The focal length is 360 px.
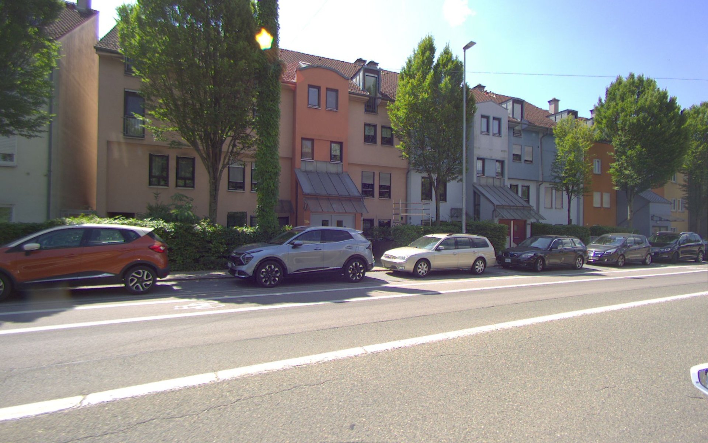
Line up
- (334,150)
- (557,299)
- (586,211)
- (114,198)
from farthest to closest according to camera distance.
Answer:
(586,211), (334,150), (114,198), (557,299)

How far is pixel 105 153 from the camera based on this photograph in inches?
642

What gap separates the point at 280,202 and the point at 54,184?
9.62 meters

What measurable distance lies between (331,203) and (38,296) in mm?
11428

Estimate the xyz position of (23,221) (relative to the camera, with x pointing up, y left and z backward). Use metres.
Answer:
(0.08, 11.82, -12.87)

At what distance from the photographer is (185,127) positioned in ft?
38.5

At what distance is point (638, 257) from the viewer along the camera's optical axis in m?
19.5

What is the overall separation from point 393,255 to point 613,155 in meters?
24.5

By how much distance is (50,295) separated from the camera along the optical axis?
312 inches

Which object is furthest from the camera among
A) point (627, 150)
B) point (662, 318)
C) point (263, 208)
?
point (627, 150)

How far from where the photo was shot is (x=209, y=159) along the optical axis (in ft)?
45.8

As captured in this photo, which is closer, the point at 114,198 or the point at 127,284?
the point at 127,284

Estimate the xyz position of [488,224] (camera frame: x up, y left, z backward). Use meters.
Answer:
(0.00, -6.89, -19.01)

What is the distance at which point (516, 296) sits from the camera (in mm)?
7967

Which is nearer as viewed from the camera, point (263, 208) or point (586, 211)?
point (263, 208)

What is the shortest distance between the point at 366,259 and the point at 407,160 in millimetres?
8677

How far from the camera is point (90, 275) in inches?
315

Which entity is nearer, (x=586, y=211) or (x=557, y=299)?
(x=557, y=299)

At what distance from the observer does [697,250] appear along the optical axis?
72.5 feet

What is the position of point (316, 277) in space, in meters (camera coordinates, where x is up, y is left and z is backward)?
(-1.61, 1.27, -11.48)

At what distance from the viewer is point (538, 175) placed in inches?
1056

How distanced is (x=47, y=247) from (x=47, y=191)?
32.8 feet

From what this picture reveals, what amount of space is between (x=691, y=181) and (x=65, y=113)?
44920 millimetres
